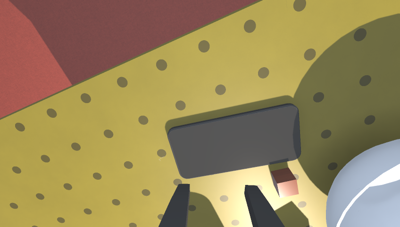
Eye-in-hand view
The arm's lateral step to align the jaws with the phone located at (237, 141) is 3.4cm right.
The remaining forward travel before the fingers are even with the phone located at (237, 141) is 11.6cm.
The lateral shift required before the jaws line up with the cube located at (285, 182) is 9.4cm right.
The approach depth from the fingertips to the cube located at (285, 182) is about 10.0cm.
